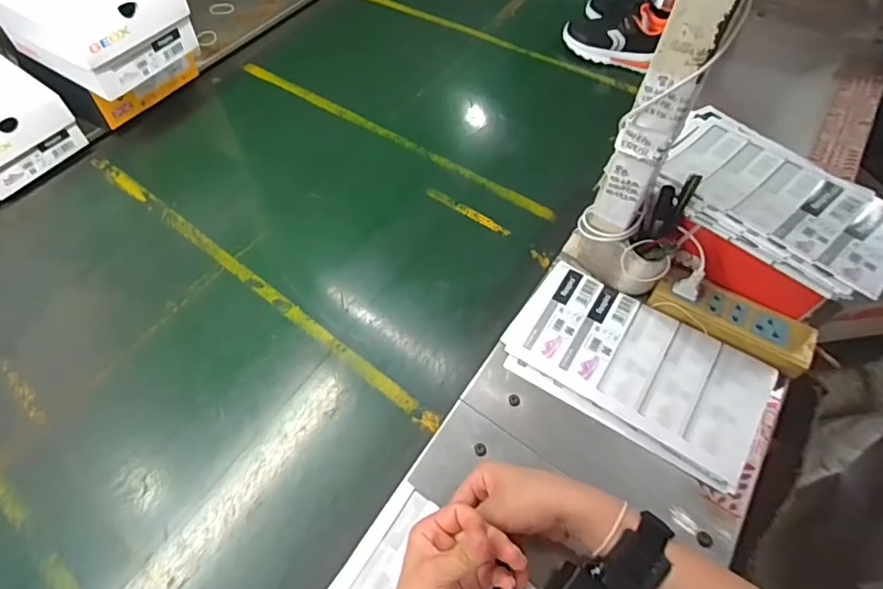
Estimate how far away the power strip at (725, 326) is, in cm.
55.0
